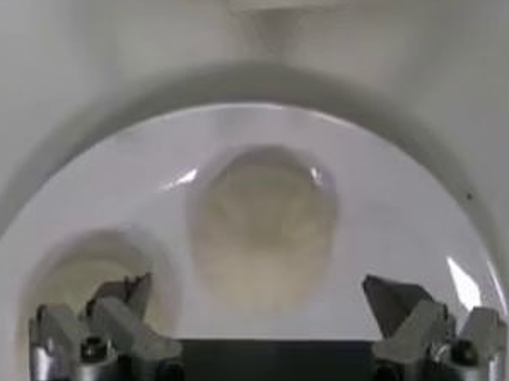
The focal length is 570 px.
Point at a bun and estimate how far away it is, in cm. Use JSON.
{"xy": [265, 222], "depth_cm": 31.8}
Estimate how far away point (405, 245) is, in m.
0.33
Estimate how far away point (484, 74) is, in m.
0.34
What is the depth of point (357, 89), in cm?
33.0
